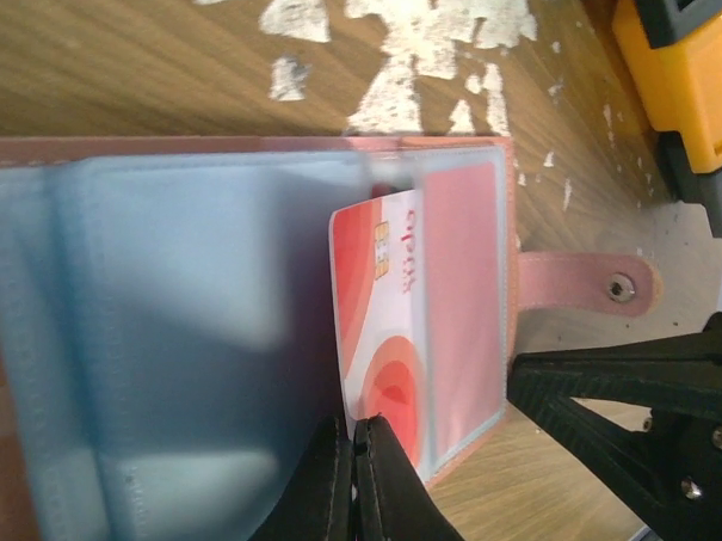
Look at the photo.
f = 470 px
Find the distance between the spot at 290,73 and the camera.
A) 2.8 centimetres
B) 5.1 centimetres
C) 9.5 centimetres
C
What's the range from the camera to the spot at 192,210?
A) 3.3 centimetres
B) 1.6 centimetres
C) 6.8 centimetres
C
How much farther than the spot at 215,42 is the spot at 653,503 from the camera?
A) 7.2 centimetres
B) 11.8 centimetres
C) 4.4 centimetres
A
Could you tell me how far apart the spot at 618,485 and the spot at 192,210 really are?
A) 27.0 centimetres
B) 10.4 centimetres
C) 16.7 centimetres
C
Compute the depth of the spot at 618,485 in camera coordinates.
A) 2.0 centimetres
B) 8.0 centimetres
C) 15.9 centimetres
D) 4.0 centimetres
C
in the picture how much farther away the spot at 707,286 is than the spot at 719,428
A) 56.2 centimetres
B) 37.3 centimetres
B
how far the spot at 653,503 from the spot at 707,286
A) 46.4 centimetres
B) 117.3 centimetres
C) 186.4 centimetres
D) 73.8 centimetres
A
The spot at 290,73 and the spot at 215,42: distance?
1.7 centimetres
